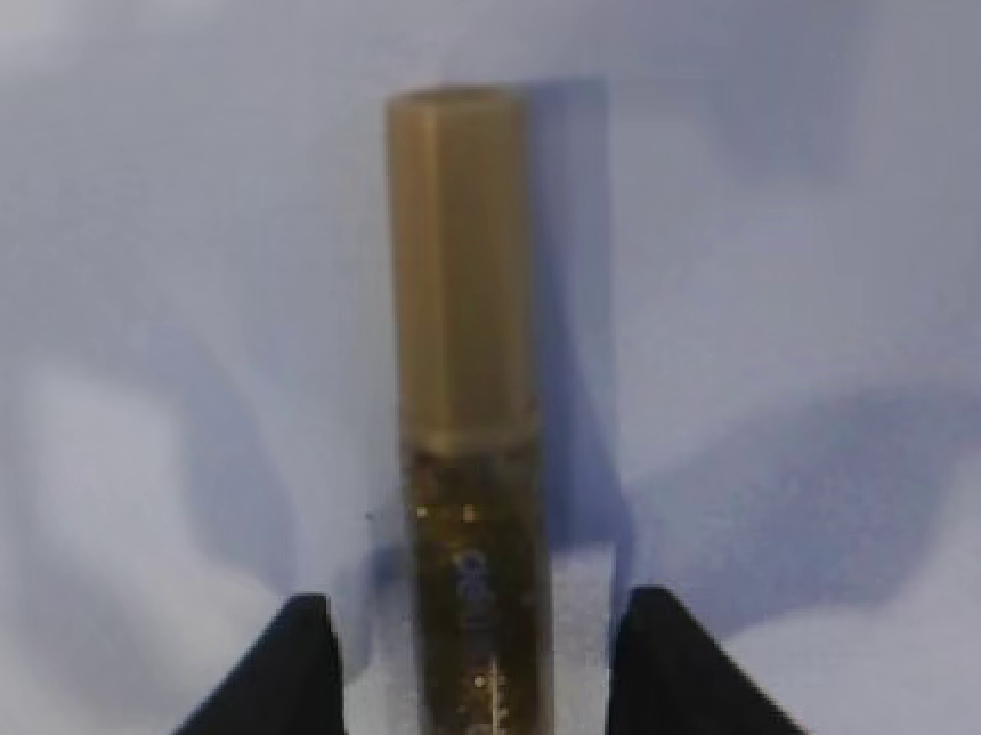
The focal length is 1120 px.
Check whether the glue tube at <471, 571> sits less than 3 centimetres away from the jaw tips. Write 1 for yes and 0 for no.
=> 1
